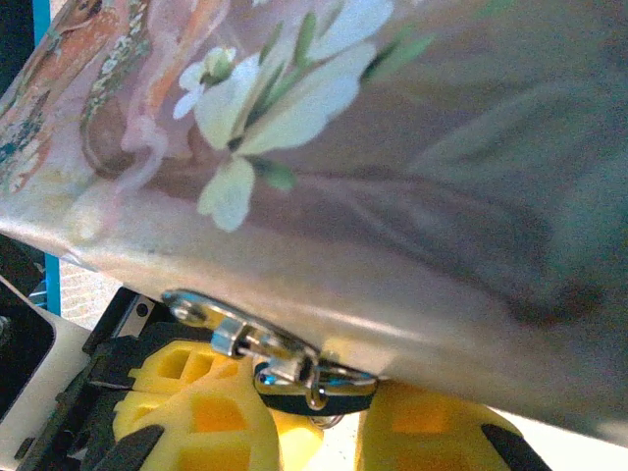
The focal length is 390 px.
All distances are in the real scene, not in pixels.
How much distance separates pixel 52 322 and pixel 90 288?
0.362 meters

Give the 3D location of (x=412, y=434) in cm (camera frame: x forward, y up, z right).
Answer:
(6.1, -3.1, 1.6)

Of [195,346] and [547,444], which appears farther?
[547,444]

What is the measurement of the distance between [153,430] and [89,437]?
0.298 feet

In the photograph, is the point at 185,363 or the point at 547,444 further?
the point at 547,444

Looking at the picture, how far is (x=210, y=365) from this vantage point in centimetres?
13.4

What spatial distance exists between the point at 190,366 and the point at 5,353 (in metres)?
0.057

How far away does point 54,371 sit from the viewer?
0.463ft

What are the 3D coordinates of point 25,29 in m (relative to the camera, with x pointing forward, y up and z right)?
(0.483, 0.266, -0.368)

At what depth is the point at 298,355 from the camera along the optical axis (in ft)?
0.231

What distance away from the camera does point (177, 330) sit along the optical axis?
5.68 inches

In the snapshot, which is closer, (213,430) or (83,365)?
(213,430)

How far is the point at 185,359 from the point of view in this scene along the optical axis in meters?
0.137

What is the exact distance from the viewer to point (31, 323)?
128mm

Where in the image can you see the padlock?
(314,400)

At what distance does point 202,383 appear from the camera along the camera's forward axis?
0.254 ft

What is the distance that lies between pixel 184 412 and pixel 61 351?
0.107m

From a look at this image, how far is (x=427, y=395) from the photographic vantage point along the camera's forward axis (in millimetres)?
72
